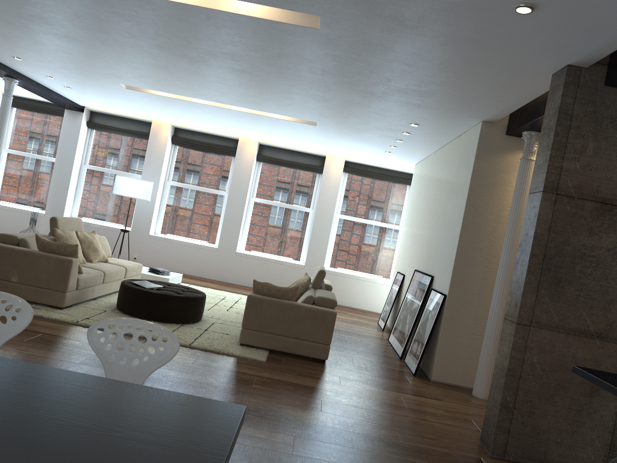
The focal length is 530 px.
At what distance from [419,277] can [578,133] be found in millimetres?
3889

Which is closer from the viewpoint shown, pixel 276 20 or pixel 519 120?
pixel 276 20

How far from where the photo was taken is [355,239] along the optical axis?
37.4ft

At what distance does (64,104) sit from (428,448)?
378 inches

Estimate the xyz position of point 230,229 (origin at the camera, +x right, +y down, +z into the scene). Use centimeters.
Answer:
(-162, -4, 1108)

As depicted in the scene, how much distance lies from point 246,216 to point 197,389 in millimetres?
7352

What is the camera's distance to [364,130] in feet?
25.7

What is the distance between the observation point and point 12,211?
36.5 ft

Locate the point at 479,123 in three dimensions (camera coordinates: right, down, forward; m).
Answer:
(1.96, -1.24, 6.14)

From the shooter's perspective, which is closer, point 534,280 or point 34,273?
point 534,280

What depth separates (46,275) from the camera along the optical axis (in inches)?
231

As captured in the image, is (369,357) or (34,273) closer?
(34,273)

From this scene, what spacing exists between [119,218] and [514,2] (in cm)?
982

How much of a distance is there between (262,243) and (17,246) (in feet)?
19.3

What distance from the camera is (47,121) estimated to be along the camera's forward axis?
452 inches

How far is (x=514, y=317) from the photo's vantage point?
13.3ft

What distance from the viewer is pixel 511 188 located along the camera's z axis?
6.04 meters

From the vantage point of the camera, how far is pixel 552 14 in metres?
3.29

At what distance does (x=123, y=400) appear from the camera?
178 centimetres

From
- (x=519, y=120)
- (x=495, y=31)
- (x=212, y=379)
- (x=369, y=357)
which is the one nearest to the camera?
(x=495, y=31)

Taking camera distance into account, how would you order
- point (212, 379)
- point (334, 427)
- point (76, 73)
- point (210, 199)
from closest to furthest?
point (334, 427) → point (212, 379) → point (76, 73) → point (210, 199)

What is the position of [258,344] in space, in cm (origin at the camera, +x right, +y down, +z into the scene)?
(-55, 123, 584)

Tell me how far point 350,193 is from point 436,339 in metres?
5.68
